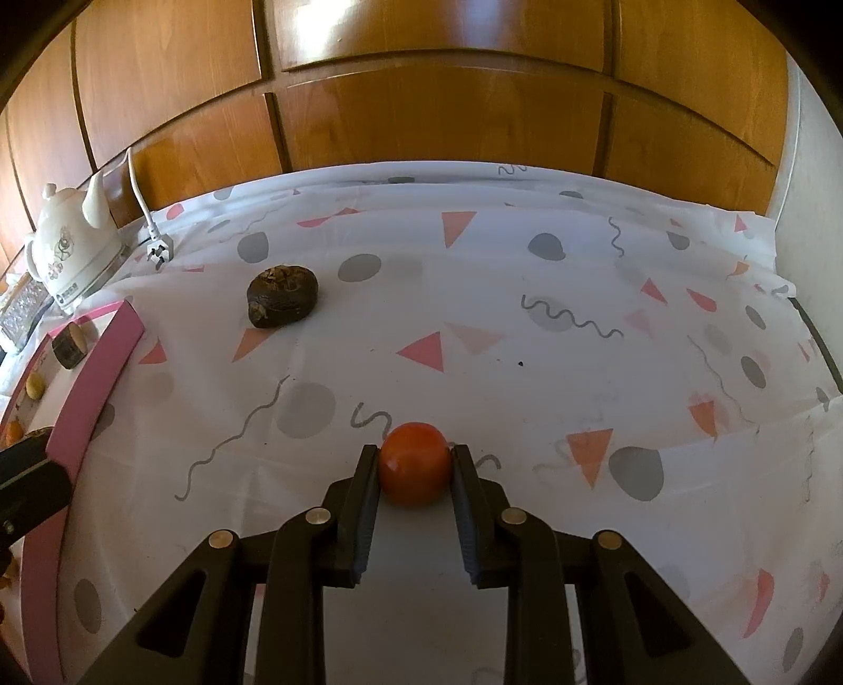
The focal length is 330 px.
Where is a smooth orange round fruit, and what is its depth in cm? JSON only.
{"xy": [414, 462], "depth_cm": 10.4}
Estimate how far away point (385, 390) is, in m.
0.15
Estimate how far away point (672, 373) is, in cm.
14.5
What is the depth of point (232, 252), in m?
0.23
